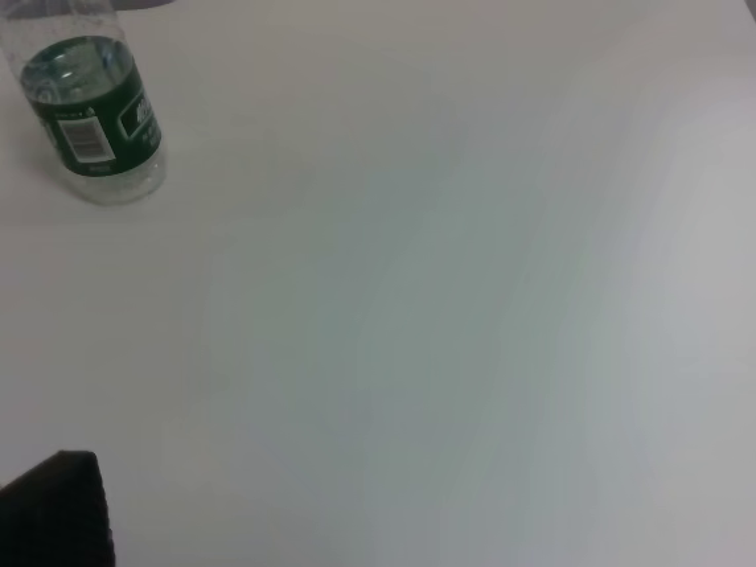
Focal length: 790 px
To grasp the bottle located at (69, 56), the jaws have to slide left.
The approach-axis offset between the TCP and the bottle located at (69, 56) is 307 millimeters.
